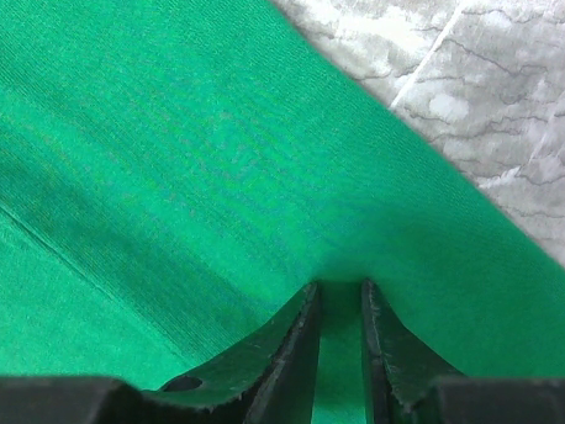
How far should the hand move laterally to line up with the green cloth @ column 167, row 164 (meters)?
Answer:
left: 0.048
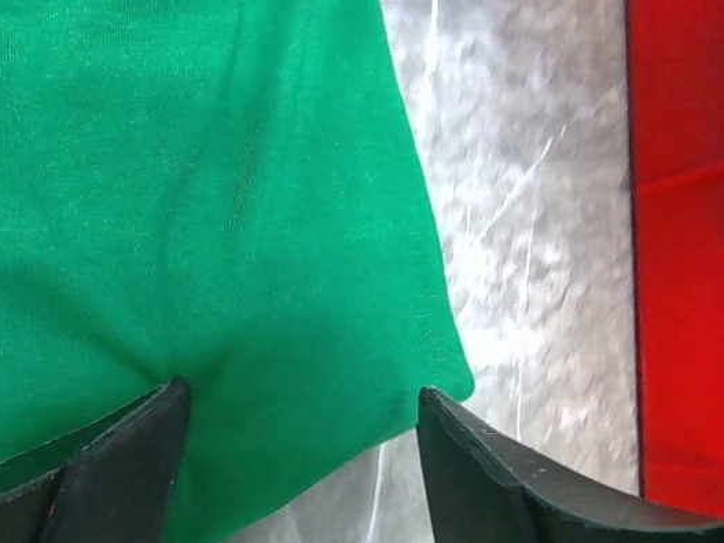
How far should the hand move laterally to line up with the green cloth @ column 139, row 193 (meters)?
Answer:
left: 0.046
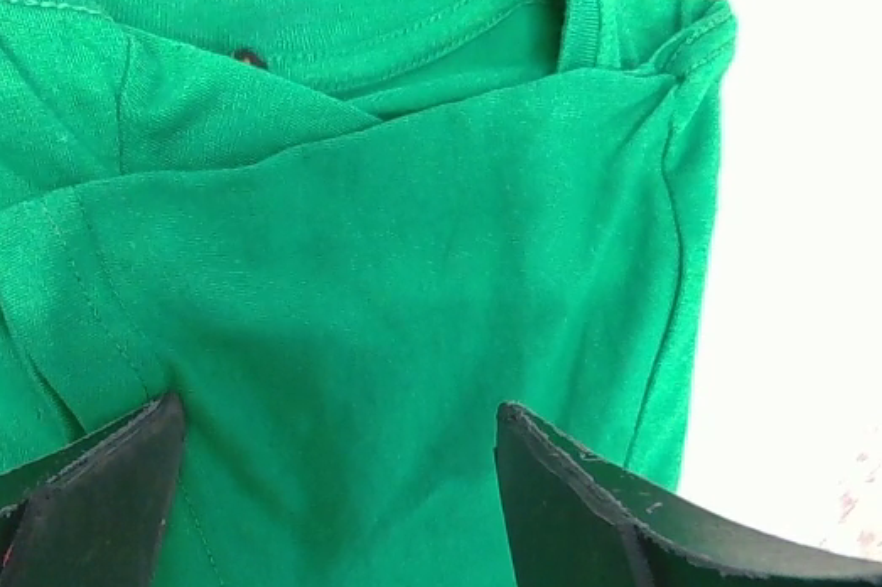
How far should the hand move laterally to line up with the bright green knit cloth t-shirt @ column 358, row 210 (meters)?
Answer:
right: 0.005
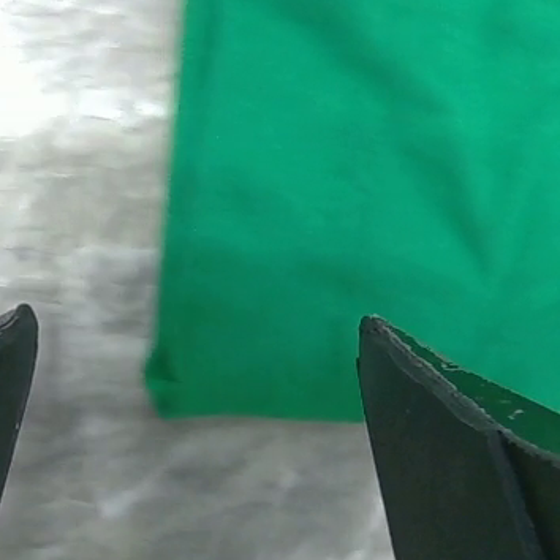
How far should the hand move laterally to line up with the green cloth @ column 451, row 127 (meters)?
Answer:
right: 0.078
